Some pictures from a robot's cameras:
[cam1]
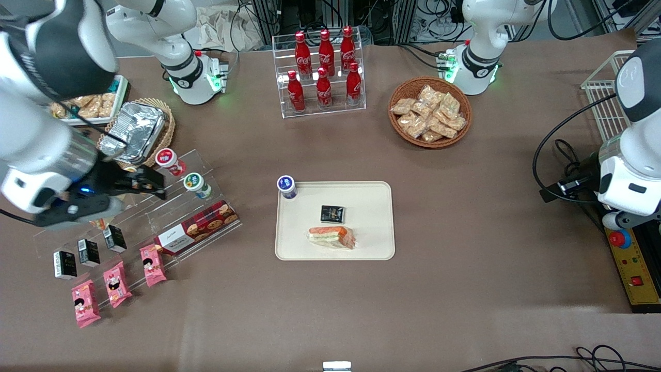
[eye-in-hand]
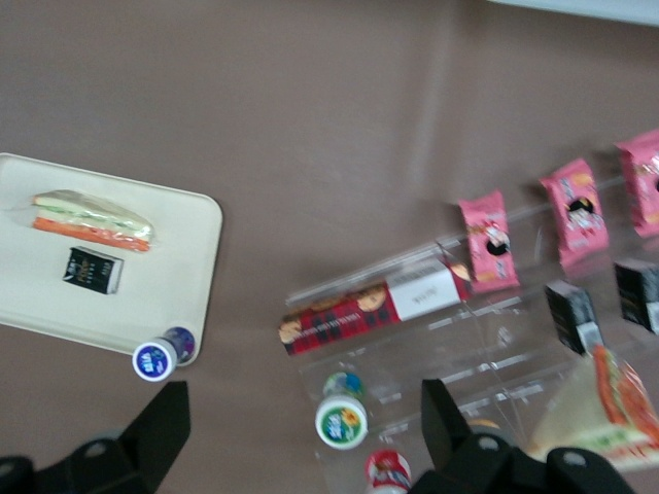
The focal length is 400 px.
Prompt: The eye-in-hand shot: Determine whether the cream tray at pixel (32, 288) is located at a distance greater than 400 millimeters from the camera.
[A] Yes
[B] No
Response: A

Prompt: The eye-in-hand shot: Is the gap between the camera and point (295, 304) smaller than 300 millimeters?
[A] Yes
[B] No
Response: B

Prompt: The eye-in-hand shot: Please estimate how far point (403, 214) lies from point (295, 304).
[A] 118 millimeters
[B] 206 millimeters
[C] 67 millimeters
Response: B

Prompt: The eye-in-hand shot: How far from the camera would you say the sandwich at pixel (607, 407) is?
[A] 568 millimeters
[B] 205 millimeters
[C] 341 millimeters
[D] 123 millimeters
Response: C

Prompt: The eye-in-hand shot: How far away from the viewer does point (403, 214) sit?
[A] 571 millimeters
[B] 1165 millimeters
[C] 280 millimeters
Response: A

